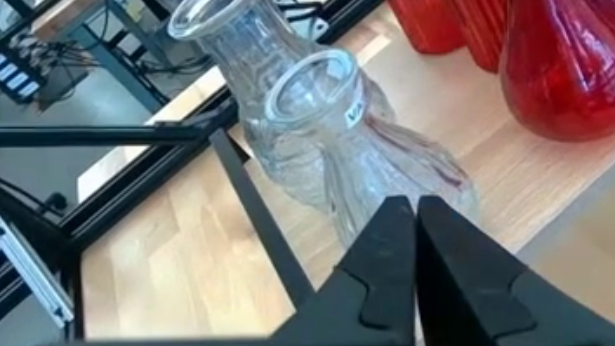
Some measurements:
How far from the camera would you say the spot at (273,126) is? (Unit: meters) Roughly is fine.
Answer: 0.21 meters.
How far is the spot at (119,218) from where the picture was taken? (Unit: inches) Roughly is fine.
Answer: Approximately 31 inches.
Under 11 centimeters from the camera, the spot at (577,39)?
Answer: no
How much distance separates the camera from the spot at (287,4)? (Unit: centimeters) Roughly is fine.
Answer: The depth is 77 centimeters.
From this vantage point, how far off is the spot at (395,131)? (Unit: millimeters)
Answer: It's about 215 millimeters away.
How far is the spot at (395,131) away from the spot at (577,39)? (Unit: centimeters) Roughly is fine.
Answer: About 9 centimeters apart.
